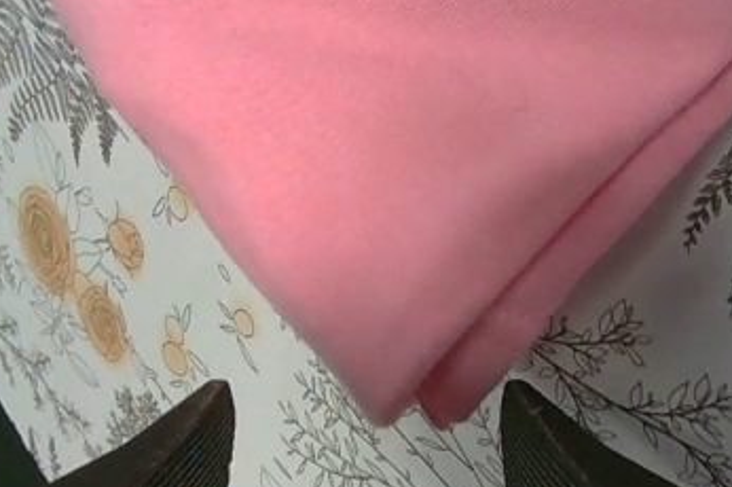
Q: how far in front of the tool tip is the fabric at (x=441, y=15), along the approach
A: 2.7 centimeters
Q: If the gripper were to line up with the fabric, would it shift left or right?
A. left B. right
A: B
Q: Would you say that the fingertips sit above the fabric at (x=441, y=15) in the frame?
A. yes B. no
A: B
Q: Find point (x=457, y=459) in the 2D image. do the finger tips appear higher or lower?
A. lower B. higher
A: B
